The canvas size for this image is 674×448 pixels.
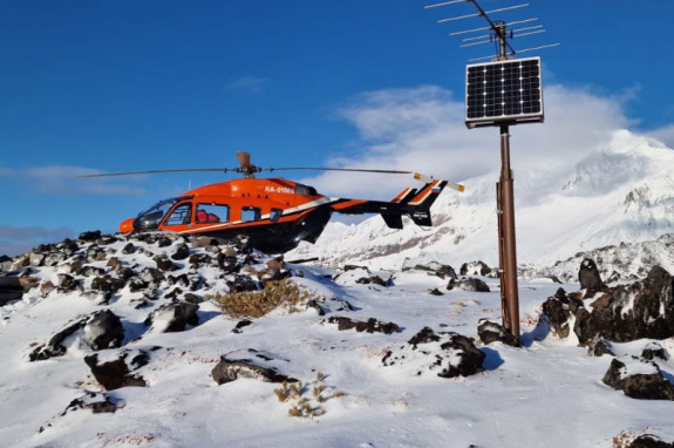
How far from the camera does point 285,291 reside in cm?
1228

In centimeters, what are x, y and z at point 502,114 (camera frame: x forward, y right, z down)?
(844, 234, -156)

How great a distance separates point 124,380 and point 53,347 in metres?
2.65

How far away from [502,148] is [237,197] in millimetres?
13155

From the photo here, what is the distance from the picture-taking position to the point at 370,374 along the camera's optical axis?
740 cm

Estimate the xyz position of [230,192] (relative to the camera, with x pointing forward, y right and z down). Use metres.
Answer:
(20.54, -3.64, -1.07)

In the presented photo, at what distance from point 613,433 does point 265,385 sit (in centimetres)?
363

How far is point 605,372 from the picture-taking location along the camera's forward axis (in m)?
6.94

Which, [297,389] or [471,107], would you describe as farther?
[471,107]

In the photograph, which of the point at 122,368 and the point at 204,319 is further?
the point at 204,319

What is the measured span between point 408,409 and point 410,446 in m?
0.82

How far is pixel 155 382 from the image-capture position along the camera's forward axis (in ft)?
25.2

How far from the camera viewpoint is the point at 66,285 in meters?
14.4

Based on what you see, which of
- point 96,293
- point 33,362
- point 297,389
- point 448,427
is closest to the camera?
point 448,427

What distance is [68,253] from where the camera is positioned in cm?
1760

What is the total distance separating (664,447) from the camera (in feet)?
14.5

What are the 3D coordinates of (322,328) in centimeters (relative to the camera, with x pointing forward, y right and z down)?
(976, -23, 166)

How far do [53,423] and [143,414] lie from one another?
1062 millimetres

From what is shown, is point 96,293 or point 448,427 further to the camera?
point 96,293

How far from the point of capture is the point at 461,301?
12593 millimetres

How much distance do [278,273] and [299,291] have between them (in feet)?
7.05

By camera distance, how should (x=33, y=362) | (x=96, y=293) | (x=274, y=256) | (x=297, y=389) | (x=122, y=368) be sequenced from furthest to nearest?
(x=274, y=256) → (x=96, y=293) → (x=33, y=362) → (x=122, y=368) → (x=297, y=389)

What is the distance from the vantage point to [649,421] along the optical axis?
530 centimetres
